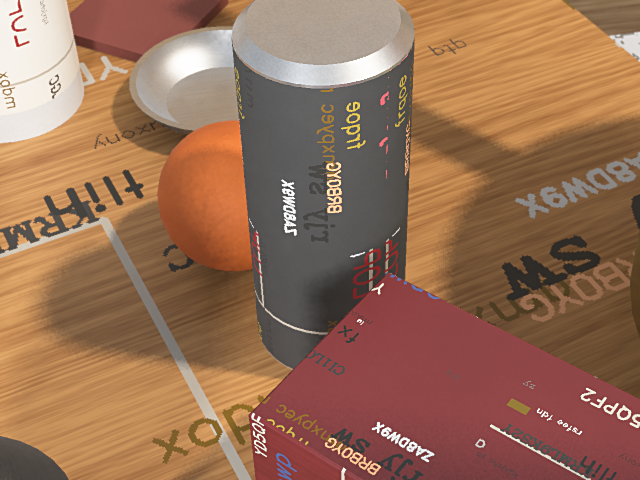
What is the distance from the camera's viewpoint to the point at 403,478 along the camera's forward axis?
286 millimetres

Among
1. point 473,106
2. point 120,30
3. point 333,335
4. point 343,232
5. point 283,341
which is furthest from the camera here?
point 120,30

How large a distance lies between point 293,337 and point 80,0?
27.4 cm

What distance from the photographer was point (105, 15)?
57.0 centimetres

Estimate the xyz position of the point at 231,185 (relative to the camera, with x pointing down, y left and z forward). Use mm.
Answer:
(-19, 31, 410)

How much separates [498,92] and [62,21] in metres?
0.195

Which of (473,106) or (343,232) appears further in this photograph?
(473,106)

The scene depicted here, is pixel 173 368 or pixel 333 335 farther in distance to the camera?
pixel 173 368

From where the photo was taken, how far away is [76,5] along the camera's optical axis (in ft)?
1.928

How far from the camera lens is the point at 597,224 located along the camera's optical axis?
1.521 ft

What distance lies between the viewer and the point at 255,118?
33.7 centimetres

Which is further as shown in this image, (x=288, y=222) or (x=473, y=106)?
(x=473, y=106)

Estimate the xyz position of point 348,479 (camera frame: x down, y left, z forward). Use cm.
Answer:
(6.0, -0.7, 28.9)

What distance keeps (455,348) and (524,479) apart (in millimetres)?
44

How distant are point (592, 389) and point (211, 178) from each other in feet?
0.540

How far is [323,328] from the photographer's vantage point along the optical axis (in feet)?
1.271

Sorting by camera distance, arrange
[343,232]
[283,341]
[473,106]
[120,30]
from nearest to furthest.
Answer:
[343,232] < [283,341] < [473,106] < [120,30]

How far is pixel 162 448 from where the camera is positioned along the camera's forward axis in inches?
15.38

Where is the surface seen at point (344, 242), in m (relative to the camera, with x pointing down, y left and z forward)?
(0.001, -0.008, 0.360)

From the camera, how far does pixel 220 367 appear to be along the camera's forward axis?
16.35 inches

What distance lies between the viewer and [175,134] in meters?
0.511

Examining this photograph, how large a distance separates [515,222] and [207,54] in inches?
6.69

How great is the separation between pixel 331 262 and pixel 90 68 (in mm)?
232
